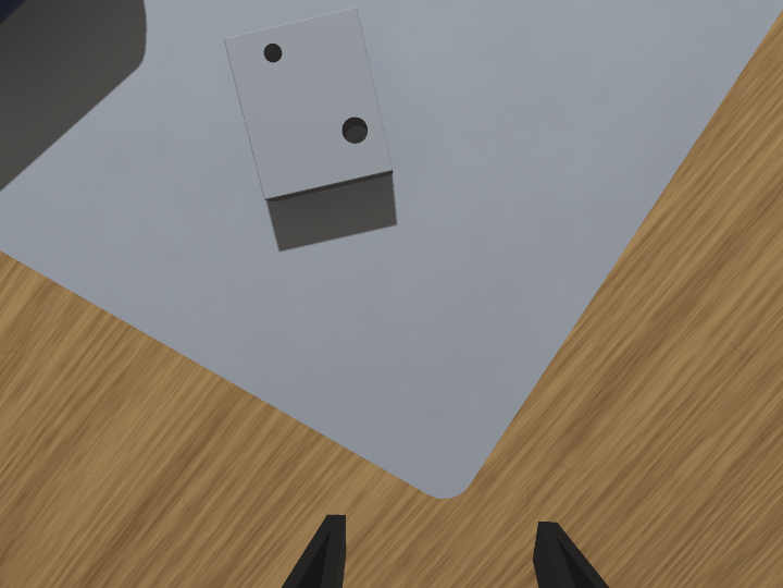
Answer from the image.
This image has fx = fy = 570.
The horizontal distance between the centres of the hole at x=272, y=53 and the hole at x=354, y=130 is 0.049 m.
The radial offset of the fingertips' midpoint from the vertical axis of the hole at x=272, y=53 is 0.150 m.
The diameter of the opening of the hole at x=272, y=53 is 0.008 m.
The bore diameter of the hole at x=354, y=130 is 0.012 m.
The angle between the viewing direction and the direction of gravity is 8 deg.
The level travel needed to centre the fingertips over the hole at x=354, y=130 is 0.106 m.
